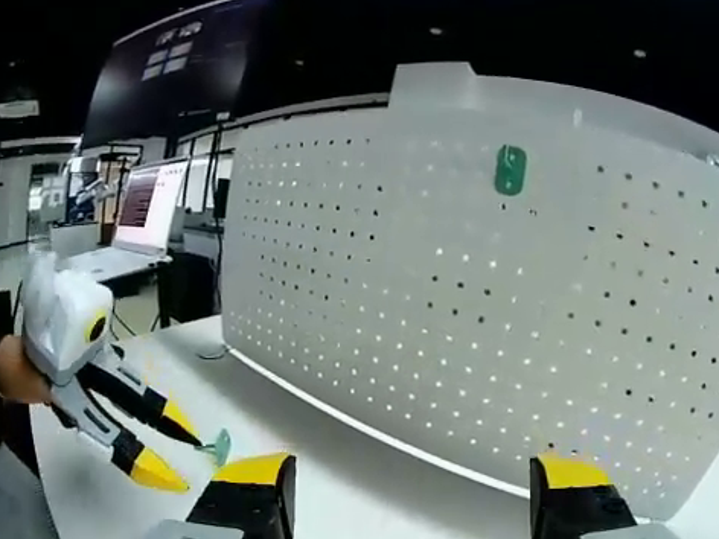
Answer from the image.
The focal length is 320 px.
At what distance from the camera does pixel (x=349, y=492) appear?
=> approximately 25.9 centimeters
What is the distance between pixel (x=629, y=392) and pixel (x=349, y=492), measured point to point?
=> approximately 28.2 centimeters
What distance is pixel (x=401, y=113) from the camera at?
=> approximately 30.5 centimeters
